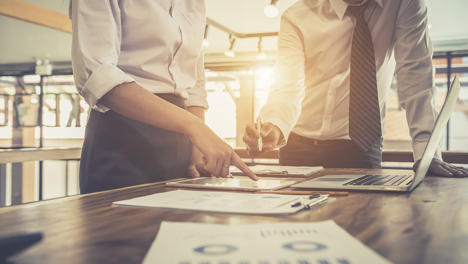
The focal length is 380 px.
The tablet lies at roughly 66.8 cm from the camera.
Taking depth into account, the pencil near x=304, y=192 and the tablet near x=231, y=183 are 14.4 cm apart.
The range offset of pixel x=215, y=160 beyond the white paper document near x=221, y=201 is 15.1 cm.
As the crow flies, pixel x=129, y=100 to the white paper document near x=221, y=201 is 25.5 cm.
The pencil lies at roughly 57.9 cm from the camera.
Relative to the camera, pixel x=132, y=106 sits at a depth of 65.2 cm.
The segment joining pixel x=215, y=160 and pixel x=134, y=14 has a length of 33.4 cm.
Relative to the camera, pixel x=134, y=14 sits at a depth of 74.7 cm.
